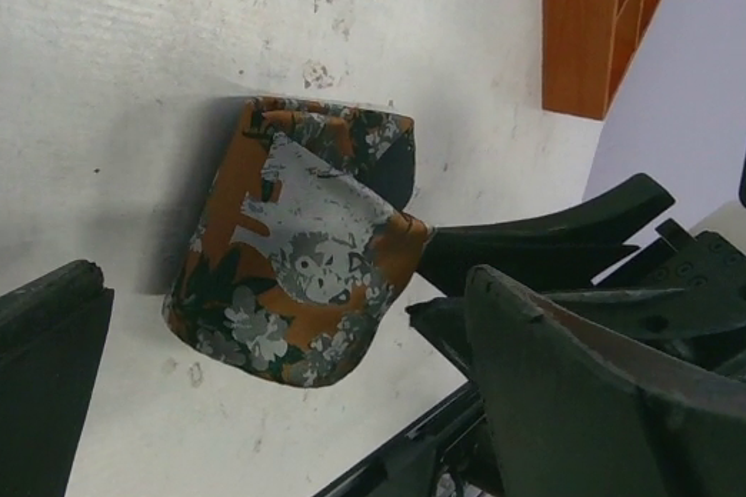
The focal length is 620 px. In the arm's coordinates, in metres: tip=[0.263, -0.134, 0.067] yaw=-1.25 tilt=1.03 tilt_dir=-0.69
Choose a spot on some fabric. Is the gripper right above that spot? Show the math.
Fabric: at (305, 246)
Where the gripper would land: (120, 213)
Gap right in the image ≈ 0.026 m
Gap up in the image ≈ -0.008 m
Image right, in the arm's axes = (cos(yaw), sin(yaw)) = (cos(-1.25), sin(-1.25)) = (0.315, -0.949)
Image up, in the arm's axes = (-sin(yaw), cos(yaw)) = (0.949, 0.315)
Move = gap right * image right + gap up * image up = 0.026 * (0.315, -0.949) + (-0.008) * (0.949, 0.315) = (0.001, -0.027) m
Target = tip + move = (0.263, -0.134) + (0.001, -0.027) = (0.264, -0.161) m
Length of the move = sqrt(0.001^2 + (-0.027)^2) = 0.027 m
Lined up (within 0.02 m)? 0.027 >= 0.02, so no
